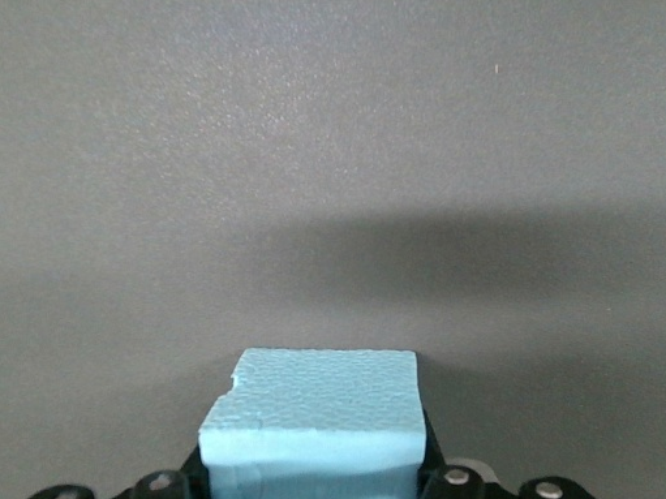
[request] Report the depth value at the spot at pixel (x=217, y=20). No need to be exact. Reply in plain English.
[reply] The camera is 16 cm from the spot at pixel (x=217, y=20).
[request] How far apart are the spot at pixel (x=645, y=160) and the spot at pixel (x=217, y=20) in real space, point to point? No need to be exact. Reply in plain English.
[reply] Just about 14 cm.
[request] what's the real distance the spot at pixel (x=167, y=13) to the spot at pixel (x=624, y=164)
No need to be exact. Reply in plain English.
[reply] About 15 cm, straight-line.
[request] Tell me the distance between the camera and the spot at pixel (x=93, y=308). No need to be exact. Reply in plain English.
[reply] Looks like 17 cm.
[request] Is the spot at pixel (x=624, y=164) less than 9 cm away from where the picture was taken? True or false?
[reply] false
